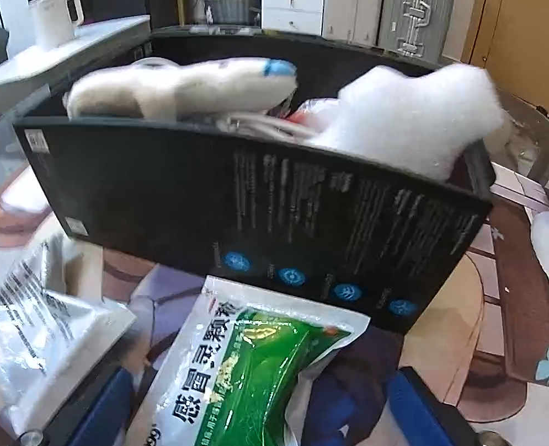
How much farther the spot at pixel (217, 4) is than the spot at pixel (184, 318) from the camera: 161.6 cm.
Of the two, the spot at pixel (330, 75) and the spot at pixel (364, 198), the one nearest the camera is the spot at pixel (364, 198).
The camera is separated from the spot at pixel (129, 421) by 9.8 cm.
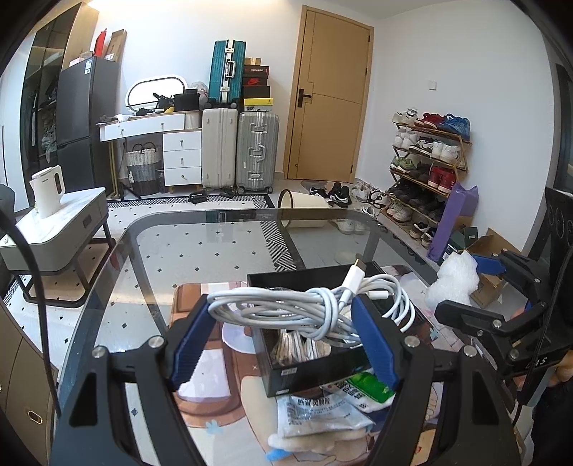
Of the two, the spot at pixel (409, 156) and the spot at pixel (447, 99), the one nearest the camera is the spot at pixel (447, 99).
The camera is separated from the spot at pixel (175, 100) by 140.8 cm.
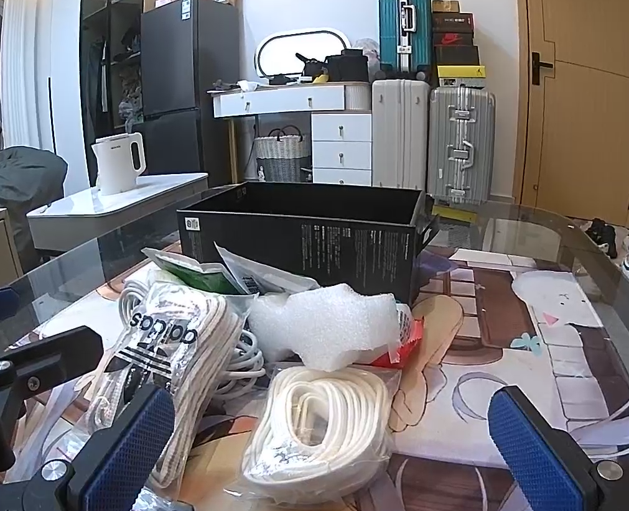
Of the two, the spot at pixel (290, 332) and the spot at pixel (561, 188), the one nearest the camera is the spot at pixel (290, 332).
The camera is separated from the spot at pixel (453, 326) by 25.3 cm.
